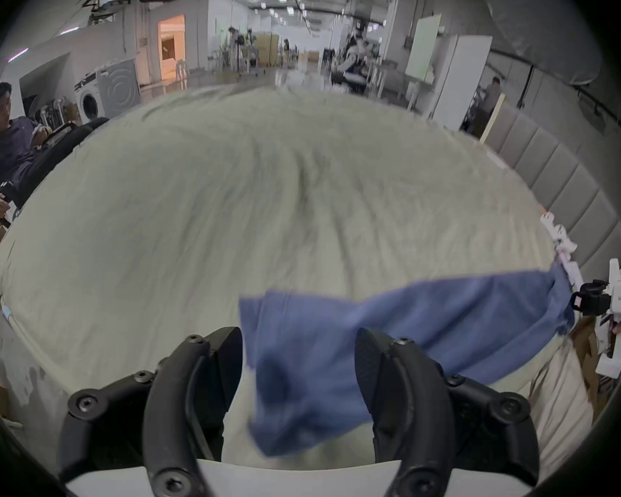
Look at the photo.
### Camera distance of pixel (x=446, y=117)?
221.8 centimetres

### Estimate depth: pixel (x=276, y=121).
41.4 centimetres

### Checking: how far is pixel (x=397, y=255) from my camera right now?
22.4 centimetres

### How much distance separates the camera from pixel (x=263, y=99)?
54.6 centimetres

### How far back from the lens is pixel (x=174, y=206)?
21.6 centimetres

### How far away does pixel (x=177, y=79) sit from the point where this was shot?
338.7 centimetres

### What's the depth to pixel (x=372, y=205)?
27.1 centimetres

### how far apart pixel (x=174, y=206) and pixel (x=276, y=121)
33.0 centimetres

